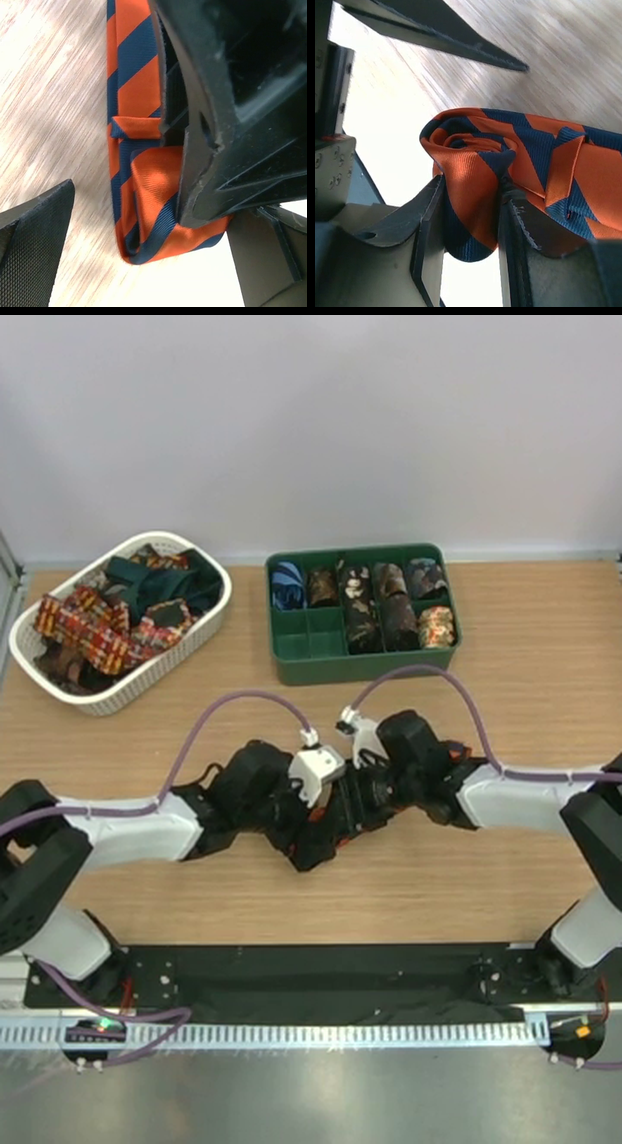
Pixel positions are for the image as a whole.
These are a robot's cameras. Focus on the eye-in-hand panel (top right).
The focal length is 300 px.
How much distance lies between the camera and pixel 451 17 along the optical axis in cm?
11.1

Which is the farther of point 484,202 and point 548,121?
point 548,121

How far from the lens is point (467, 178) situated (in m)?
0.119

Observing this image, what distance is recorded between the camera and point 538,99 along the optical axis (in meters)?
0.154

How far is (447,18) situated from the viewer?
110 millimetres

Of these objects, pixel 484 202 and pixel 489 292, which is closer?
pixel 484 202

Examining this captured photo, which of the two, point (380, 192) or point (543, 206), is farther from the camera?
point (380, 192)

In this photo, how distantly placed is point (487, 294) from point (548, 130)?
0.426 ft

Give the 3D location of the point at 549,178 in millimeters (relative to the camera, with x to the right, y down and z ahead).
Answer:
(38, 12, 139)

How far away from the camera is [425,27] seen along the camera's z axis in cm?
10.5

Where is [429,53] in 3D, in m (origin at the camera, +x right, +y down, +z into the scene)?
(-0.027, -0.070, 0.205)

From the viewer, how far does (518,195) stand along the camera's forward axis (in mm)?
115

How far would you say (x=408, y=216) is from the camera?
92 millimetres

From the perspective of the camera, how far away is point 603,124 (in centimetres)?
13.4

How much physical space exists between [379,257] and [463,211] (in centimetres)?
7.9

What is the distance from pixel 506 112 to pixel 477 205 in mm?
59

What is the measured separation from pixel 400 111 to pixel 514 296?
0.630ft
